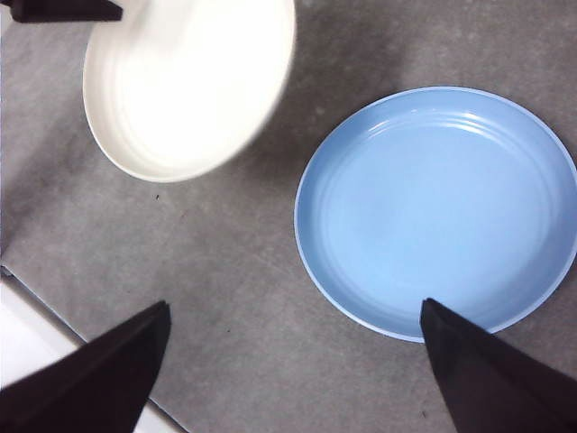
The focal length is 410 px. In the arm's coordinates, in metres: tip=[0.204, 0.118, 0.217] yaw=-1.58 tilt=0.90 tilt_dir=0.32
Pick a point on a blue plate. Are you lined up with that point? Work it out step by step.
Blue plate: pixel (439, 194)
Spot straight below the gripper: (401, 375)
Error right in the image ≈ 0.046 m
Error up in the image ≈ 0.130 m
Image right, in the arm's axes = (cos(yaw), sin(yaw)) = (cos(-1.58), sin(-1.58)) = (-0.009, -1.000)
Image up, in the arm's axes = (-sin(yaw), cos(yaw)) = (1.000, -0.009)
Move = error right * image right + error up * image up = 0.046 * (-0.009, -1.000) + 0.130 * (1.000, -0.009) = (0.130, -0.047) m
Goal = tip + move = (0.204, 0.118) + (0.130, -0.047) = (0.334, 0.071) m
Distance to move = sqrt(0.130^2 + (-0.047)^2) = 0.138 m
Lined up (within 0.02 m)? 0.138 >= 0.02, so no
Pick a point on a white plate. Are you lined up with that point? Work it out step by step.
White plate: pixel (185, 77)
Spot straight below the gripper: (401, 375)
Error right in the image ≈ -0.123 m
Error up in the image ≈ 0.210 m
Image right, in the arm's axes = (cos(yaw), sin(yaw)) = (cos(-1.58), sin(-1.58)) = (-0.009, -1.000)
Image up, in the arm's axes = (-sin(yaw), cos(yaw)) = (1.000, -0.009)
Move = error right * image right + error up * image up = -0.123 * (-0.009, -1.000) + 0.210 * (1.000, -0.009) = (0.211, 0.121) m
Goal = tip + move = (0.204, 0.118) + (0.211, 0.121) = (0.415, 0.239) m
Distance to move = sqrt(0.211^2 + 0.121^2) = 0.243 m
Lined up (within 0.02 m)? 0.243 >= 0.02, so no
